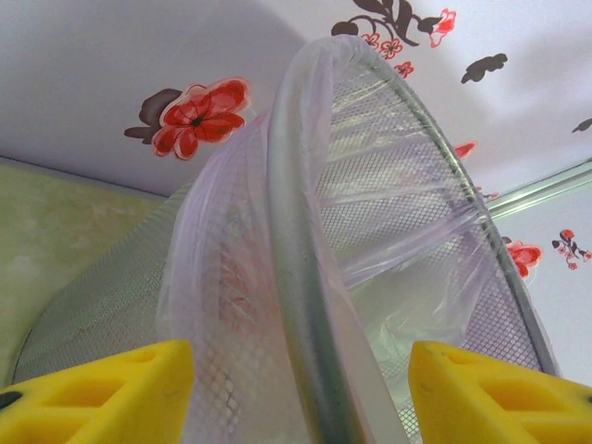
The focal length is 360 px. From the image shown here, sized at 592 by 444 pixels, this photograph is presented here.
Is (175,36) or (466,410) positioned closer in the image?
(466,410)

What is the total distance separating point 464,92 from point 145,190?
1.178 feet

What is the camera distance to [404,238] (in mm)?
278

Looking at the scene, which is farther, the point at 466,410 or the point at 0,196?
the point at 0,196

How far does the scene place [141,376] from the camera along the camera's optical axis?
0.228 ft

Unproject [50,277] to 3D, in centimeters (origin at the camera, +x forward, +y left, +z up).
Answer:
(28.8, 19.7, -4.5)

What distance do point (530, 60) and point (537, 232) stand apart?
1.394 ft

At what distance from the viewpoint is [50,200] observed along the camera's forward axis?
31.2 centimetres

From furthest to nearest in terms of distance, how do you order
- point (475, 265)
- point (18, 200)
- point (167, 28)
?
point (18, 200), point (475, 265), point (167, 28)

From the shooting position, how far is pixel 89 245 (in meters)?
0.322

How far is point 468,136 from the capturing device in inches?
18.10

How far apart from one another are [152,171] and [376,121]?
0.244m

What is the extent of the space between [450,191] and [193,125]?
0.228m

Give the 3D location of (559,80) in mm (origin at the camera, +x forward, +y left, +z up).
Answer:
(391, -286, 154)

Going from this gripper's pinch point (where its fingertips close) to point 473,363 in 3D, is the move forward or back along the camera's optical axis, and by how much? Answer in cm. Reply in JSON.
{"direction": "back", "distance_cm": 2.0}

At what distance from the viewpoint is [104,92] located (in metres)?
0.276

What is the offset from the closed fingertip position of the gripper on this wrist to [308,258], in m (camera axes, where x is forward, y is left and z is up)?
(-0.012, -0.002, 0.021)

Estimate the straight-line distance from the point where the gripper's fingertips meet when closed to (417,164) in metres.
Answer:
0.202

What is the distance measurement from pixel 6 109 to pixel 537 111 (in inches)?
21.40

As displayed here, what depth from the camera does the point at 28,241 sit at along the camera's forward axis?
11.26 inches

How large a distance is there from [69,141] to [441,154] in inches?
12.04

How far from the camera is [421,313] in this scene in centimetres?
27.8

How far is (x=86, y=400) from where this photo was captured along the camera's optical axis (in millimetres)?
71

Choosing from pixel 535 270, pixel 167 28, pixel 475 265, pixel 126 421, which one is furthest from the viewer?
pixel 535 270

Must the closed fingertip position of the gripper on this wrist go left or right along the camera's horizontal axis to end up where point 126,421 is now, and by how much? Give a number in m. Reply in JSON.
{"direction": "left", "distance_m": 0.030}

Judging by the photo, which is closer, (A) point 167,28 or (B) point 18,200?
(A) point 167,28

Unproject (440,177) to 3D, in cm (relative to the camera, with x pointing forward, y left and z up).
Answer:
(26.7, -10.7, 3.3)
